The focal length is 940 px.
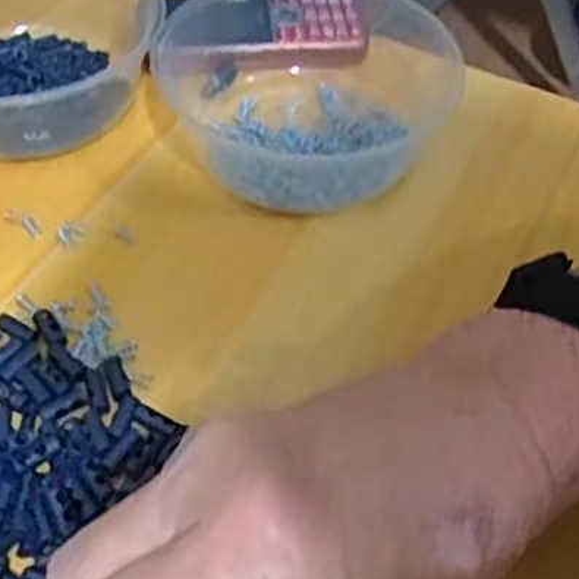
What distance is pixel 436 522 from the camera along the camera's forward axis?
0.775 ft

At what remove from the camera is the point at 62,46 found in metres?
0.523

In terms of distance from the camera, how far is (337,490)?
226mm

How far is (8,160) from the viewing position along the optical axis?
1.519 feet

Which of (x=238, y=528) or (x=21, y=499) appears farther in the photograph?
(x=21, y=499)

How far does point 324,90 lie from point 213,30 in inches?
2.74

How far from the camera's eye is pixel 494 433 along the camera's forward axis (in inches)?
9.84

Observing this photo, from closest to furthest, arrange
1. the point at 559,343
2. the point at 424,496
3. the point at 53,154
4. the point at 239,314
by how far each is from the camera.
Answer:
the point at 424,496, the point at 559,343, the point at 239,314, the point at 53,154

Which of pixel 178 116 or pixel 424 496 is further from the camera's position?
pixel 178 116

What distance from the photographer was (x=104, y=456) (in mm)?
358

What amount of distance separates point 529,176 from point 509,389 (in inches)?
9.44

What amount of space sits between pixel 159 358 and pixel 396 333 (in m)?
0.106

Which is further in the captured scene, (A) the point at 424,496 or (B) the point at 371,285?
(B) the point at 371,285

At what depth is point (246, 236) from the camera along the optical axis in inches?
17.28

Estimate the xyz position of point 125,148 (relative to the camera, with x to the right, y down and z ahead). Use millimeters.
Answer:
(-85, -73, 483)

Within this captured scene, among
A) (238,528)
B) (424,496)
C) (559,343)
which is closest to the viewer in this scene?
(238,528)

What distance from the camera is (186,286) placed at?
0.419 m

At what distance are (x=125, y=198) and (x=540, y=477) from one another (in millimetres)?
273

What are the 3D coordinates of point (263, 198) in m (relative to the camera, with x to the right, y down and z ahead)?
(-0.013, -0.044, 0.453)

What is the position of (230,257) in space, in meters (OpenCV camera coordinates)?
(-0.027, -0.015, 0.432)

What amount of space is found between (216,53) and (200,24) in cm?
1.8

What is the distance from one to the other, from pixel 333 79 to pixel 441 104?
0.198 ft

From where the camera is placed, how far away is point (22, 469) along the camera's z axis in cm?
35.0
